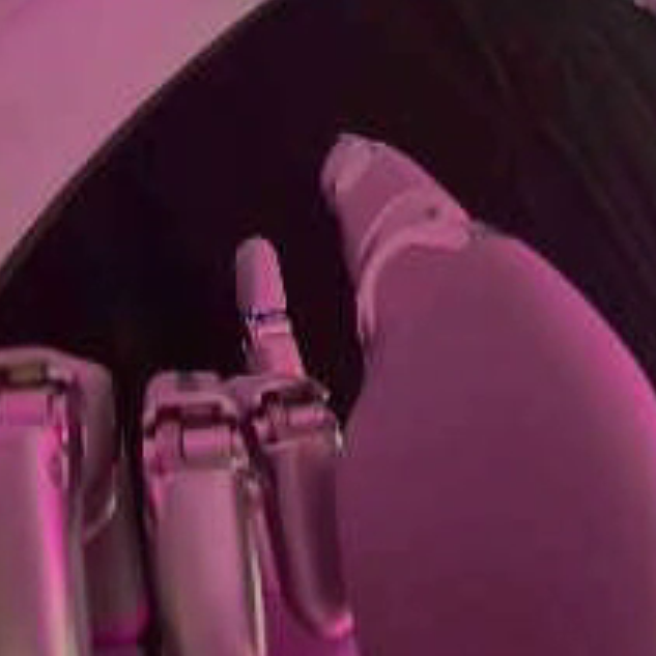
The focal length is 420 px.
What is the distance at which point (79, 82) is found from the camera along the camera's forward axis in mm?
177

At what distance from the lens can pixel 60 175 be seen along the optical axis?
0.208 metres

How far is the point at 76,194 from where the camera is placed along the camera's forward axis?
0.232m

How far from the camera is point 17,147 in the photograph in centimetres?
16.2

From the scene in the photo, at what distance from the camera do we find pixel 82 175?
0.749ft

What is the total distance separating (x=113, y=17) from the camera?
0.551ft

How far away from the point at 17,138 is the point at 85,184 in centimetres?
7.7

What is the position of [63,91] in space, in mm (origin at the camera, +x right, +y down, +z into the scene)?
(-129, -90, 170)

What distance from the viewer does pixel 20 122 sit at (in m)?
0.155

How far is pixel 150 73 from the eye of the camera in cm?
22.8

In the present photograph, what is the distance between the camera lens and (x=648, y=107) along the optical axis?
105.5 centimetres

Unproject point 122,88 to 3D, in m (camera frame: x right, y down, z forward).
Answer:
(-0.119, -0.108, 0.213)

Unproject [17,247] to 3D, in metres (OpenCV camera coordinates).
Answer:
(-0.179, -0.037, 0.205)
